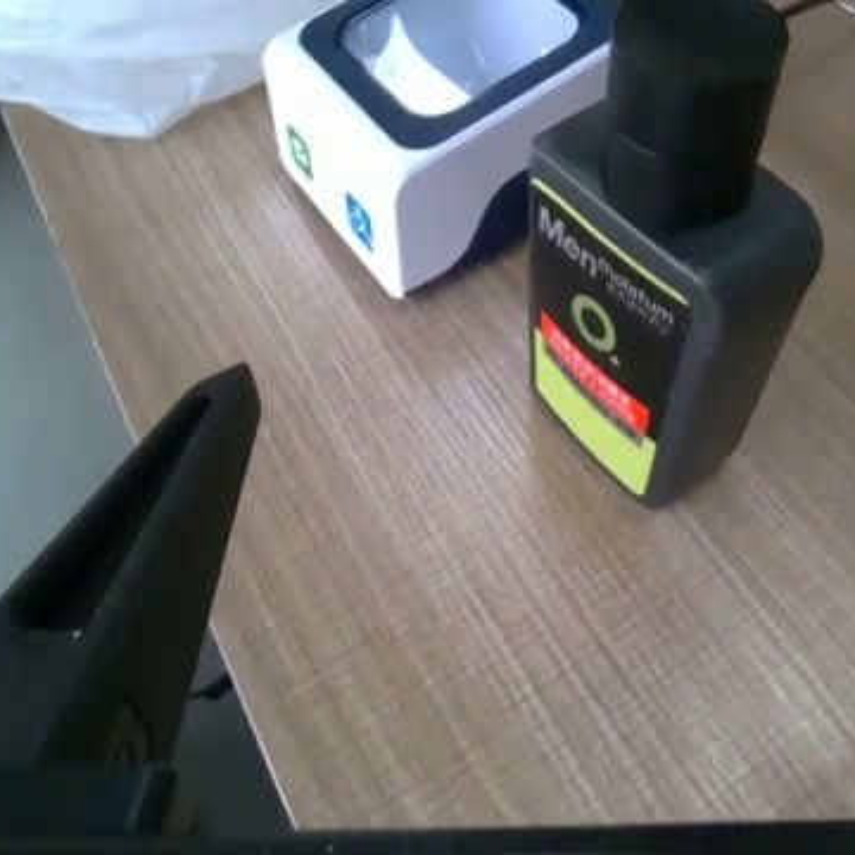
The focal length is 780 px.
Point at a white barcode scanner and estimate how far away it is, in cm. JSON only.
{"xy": [416, 84], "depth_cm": 25.5}
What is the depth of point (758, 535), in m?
0.22
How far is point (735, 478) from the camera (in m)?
0.23
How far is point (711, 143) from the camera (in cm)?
14.5
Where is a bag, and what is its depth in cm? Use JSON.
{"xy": [115, 62], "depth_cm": 31.6}
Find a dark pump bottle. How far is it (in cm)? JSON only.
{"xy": [675, 236], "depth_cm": 16.0}
